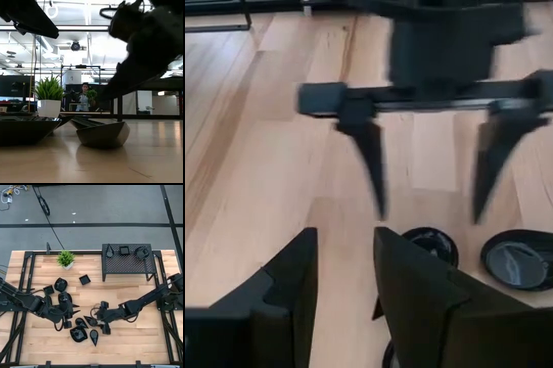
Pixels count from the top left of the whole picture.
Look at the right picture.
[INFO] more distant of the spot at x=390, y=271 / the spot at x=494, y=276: the spot at x=494, y=276
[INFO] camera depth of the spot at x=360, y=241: 29.2 cm
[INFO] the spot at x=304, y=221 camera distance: 30.4 cm
